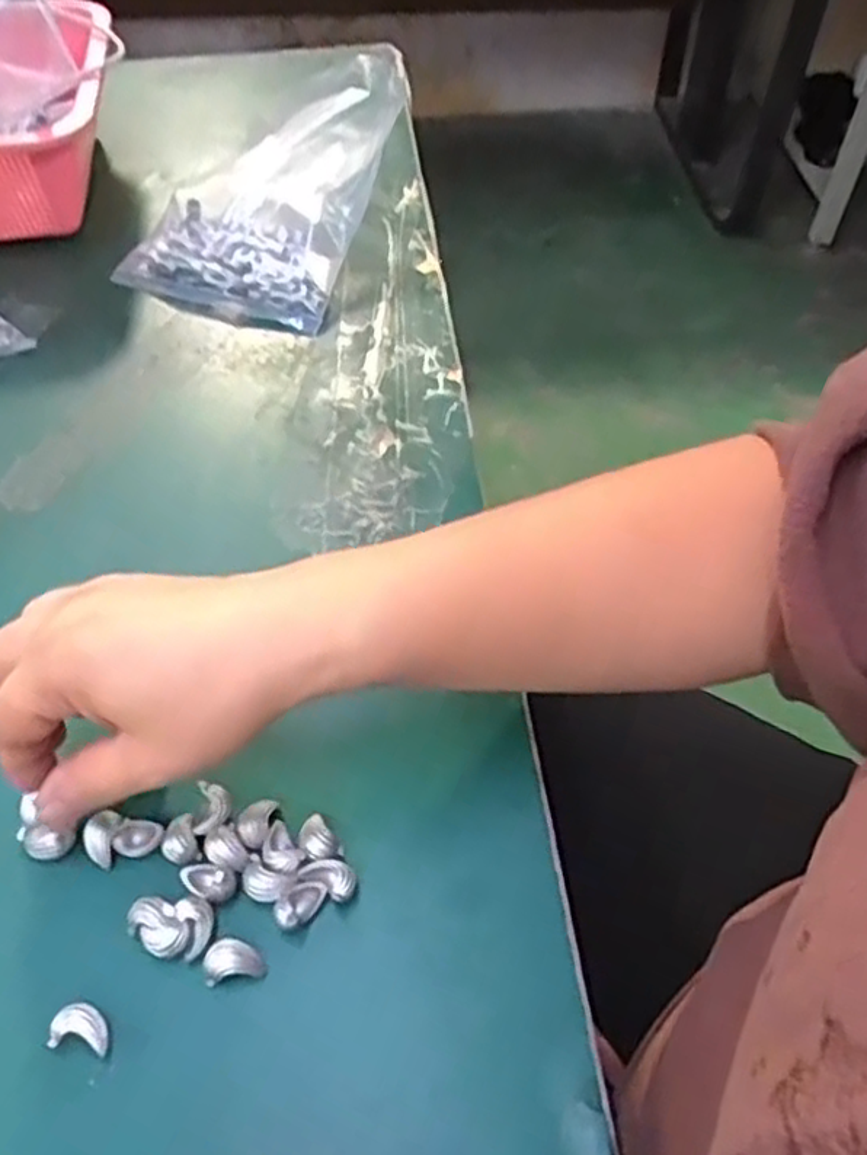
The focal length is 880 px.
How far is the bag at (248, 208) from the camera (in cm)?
56.2
